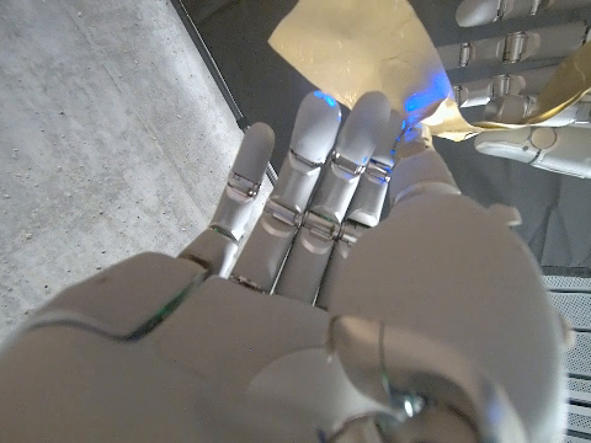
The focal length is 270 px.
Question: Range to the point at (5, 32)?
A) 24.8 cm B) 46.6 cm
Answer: B

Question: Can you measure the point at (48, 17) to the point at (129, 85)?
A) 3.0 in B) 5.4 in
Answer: B

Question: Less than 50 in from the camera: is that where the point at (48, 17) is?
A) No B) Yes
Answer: B

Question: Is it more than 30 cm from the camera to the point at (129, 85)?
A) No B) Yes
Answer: B

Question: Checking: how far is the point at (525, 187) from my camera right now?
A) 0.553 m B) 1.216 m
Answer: A

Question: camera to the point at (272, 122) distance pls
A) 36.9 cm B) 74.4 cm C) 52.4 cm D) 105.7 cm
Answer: B

